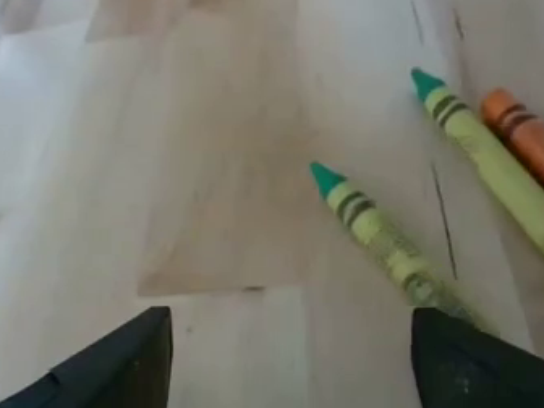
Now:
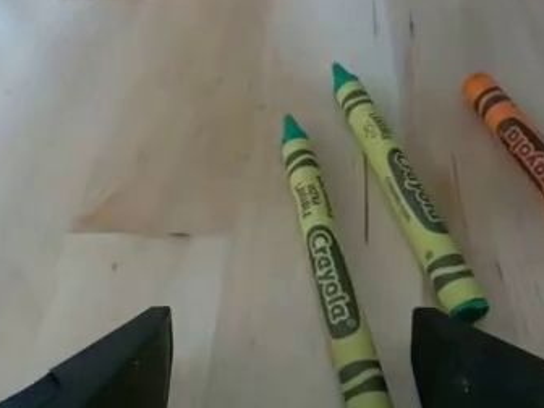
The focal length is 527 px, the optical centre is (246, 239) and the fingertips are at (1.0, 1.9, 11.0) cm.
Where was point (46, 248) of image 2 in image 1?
[113, 314]
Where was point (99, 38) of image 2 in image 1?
[130, 80]
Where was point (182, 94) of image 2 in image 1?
[226, 132]
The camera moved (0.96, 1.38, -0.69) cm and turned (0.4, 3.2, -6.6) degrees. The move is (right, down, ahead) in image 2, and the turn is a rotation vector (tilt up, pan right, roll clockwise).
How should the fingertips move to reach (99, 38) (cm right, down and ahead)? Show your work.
Match in image 1: (130, 80)
Lens distortion: small
With the camera's turn undone = (130, 80) rotated by (-0.4, -3.2, 6.6) degrees = (118, 68)
Shift in y = 68 − 38 = 30 px
Pixels from centre = 68 − 239 = -171 px
Depth = (focal length × move down − pixels from centre × move ahead) / shift = (527 × 1.38 − (-171) × (-0.69)) / 30 = (727.26 − 117.99) / 30 = 609.27 / 30 = 20.3 cm
Right of the camera = (x − centre x) × depth / focal length = (99 − 246) × 20.3 / 527 = -5.7 cm
Down from the camera = (y − centre y) × depth / focal length = (38 − 239) × 20.3 / 527 = -7.7 cm
Offset = (right, down, depth) − fingertips = (-5.7, -7.7, 20.3) − (1.0, 1.9, 11.0) = (-6.7, -9.6, 9.3) cm
Between the fingers? no
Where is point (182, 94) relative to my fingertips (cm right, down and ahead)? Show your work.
Match in image 1: (226, 132)
Lens distortion: small
With the camera's turn undone = (226, 132) rotated by (-0.4, -3.2, 6.6) degrees = (209, 132)
Shift in y = 132 − 94 = 38 px
Pixels from centre = 132 − 239 = -107 px
Depth = (focal length × move down − pixels from centre × move ahead) / shift = (527 × 1.38 − (-107) × (-0.69)) / 38 = (727.26 − 73.83) / 38 = 653.43 / 38 = 17.2 cm
Right of the camera = (x − centre x) × depth / focal length = (182 − 246) × 17.2 / 527 = -2.1 cm
Down from the camera = (y − centre y) × depth / focal length = (94 − 239) × 17.2 / 527 = -4.7 cm
Offset = (right, down, depth) − fingertips = (-2.1, -4.7, 17.2) − (1.0, 1.9, 11.0) = (-3.1, -6.6, 6.2) cm
Between the fingers? no
